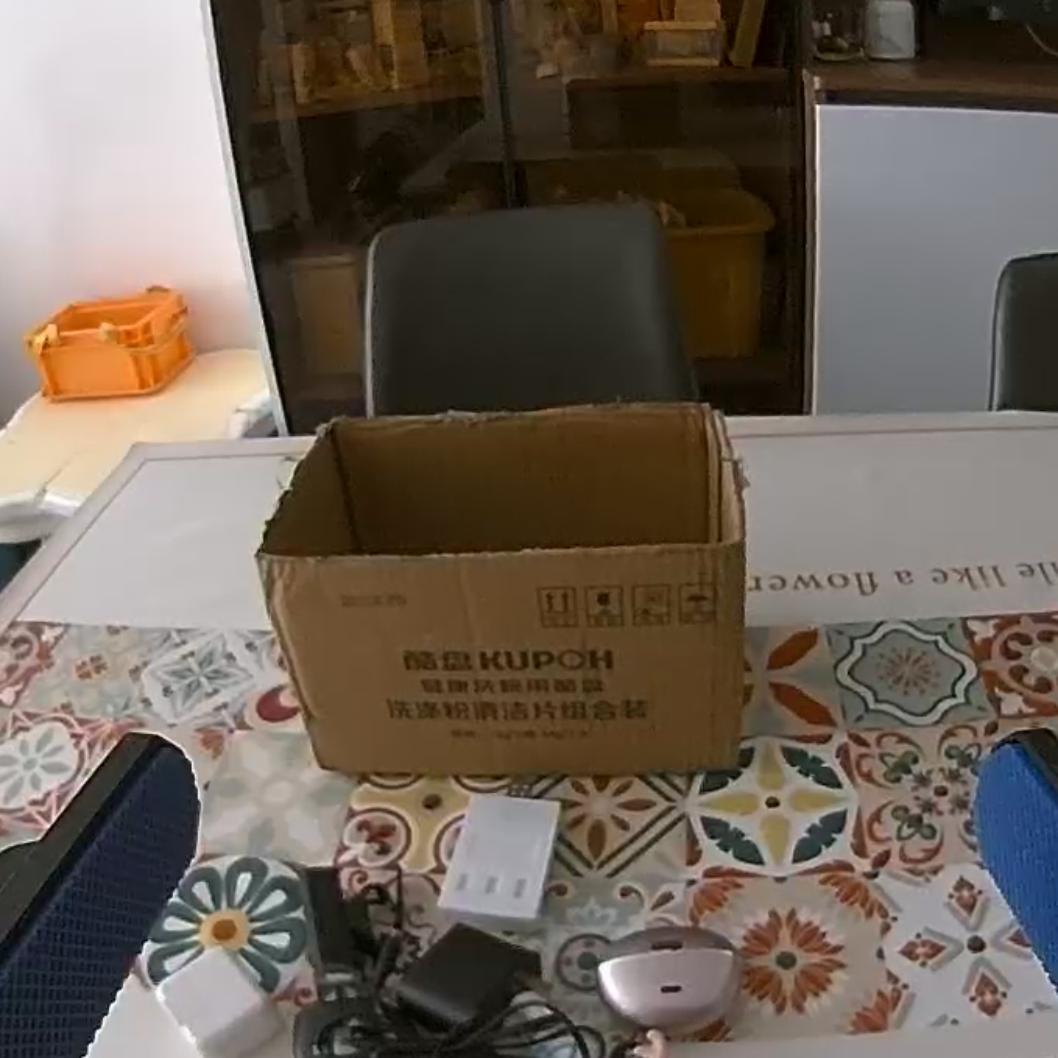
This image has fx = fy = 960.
[request] Does the cardboard box at pixel (490, 596) fit in 10 centimeters of space side to side?
[reply] no
[request] What's the depth of the cardboard box at pixel (490, 596) in this frame?
[reply] 43.7 centimeters
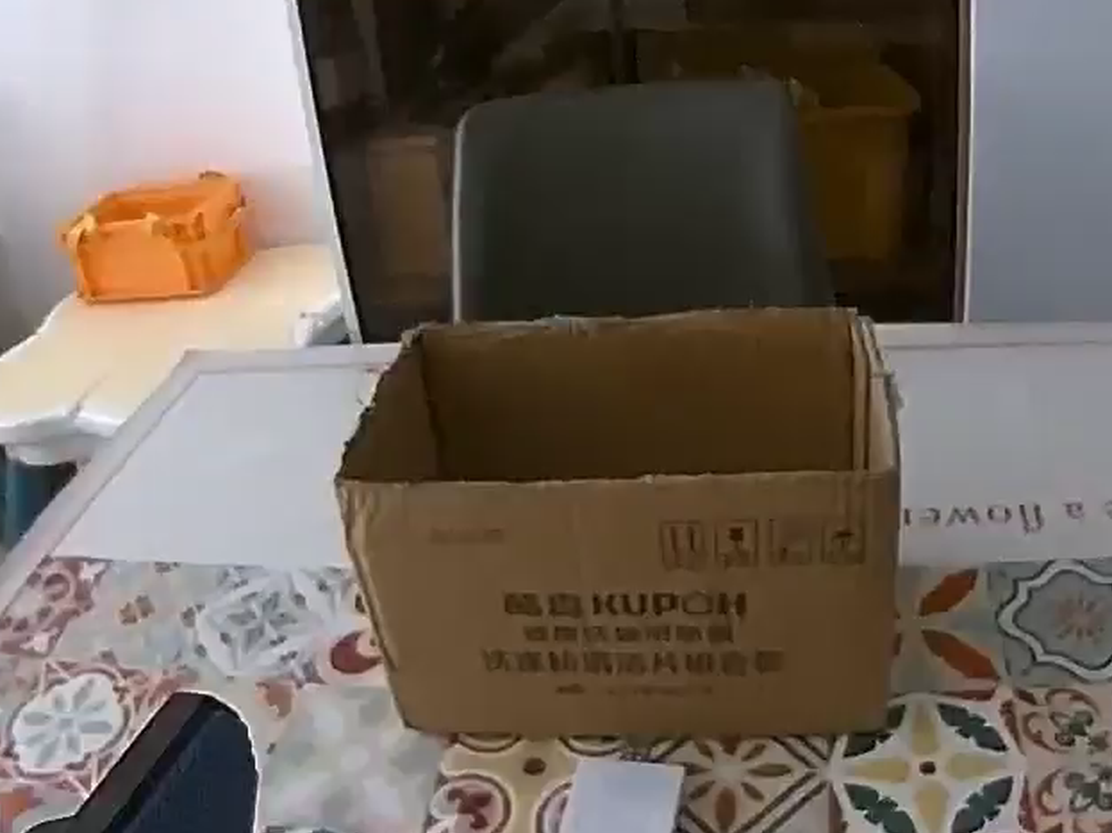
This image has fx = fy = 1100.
[request] What's the depth of the cardboard box at pixel (598, 528) in this frame?
[reply] 43.3 centimeters
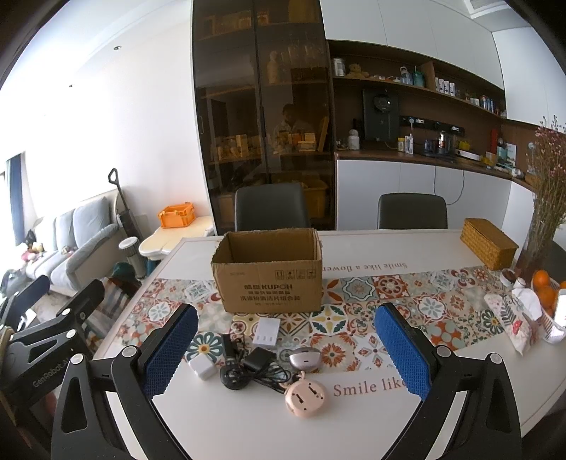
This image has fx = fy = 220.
[request] What's the depth of the cardboard box at pixel (272, 270) in this frame?
[reply] 43.2 centimeters
